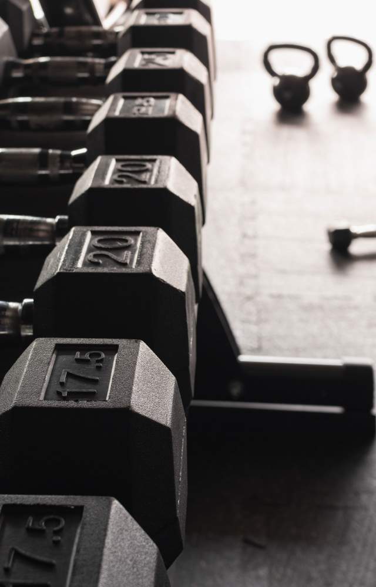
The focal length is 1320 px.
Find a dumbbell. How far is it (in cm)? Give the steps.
Position in the image: (133, 37)
Edges: (31, 42), (211, 31)
Apparent size = sqrt((211 - 31)**2 + (42 - 31)**2) = 180 px
True size ~ 27.5 cm
Distance = focal length * true size / apparent size = 1320 * 27.5 / 180 = 201.7 cm
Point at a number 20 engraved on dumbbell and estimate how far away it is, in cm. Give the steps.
Position in the image: (111, 250)
Edges: (84, 255), (139, 246)
Apparent size = sqrt((139 - 84)**2 + (255 - 246)**2) = 56 px
True size ~ 5.8 cm
Distance = focal length * true size / apparent size = 1320 * 5.8 / 56 = 136.7 cm
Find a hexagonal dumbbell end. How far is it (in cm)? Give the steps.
Position in the image: (122, 293)
Edges: (46, 260), (194, 329)
Apparent size = sqrt((194 - 46)**2 + (329 - 260)**2) = 163 px
True size ~ 16.6 cm
Distance = focal length * true size / apparent size = 1320 * 16.6 / 163 = 134.4 cm
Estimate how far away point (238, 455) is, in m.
2.173
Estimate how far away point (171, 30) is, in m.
1.933
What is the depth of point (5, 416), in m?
1.181
